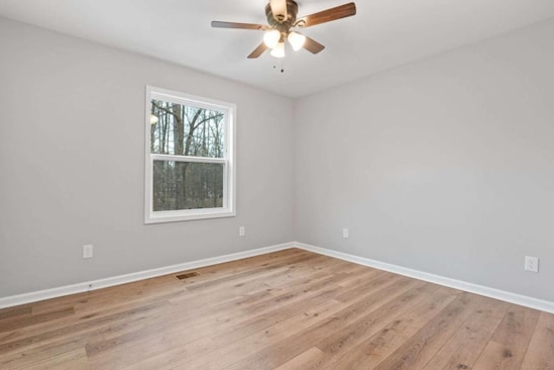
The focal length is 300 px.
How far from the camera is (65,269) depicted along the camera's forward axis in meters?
2.68

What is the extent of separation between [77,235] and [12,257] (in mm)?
492

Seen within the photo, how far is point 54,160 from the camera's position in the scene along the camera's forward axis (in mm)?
2615

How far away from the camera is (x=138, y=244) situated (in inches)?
123

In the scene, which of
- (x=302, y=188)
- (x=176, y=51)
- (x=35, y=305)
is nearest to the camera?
(x=35, y=305)

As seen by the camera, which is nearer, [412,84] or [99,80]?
[99,80]

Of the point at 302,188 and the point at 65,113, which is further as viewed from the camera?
the point at 302,188

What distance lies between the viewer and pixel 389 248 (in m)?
3.67

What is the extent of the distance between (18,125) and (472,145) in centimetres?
419

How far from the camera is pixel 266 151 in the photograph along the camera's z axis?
14.5 ft

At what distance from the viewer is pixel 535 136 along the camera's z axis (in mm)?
2731

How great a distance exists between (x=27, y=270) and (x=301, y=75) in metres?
3.51

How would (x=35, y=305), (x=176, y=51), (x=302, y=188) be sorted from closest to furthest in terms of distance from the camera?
1. (x=35, y=305)
2. (x=176, y=51)
3. (x=302, y=188)

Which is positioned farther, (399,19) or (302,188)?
(302,188)

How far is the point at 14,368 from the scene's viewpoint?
1.69m

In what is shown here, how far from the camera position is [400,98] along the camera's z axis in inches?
140

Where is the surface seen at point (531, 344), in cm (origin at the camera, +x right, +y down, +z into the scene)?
(173, 109, 218)

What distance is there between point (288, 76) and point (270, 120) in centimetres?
79

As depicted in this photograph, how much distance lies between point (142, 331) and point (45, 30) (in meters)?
2.72

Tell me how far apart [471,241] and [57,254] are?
3.94 meters

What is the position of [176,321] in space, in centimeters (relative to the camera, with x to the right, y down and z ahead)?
(-79, 106, 229)

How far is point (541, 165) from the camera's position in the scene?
2.71 meters

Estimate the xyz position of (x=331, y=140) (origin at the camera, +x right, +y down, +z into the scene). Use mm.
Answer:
(759, -637, 4276)
